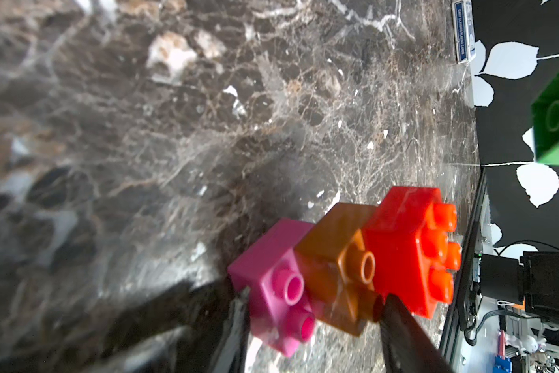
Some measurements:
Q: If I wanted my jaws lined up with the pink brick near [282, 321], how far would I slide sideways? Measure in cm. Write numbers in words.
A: left one centimetre
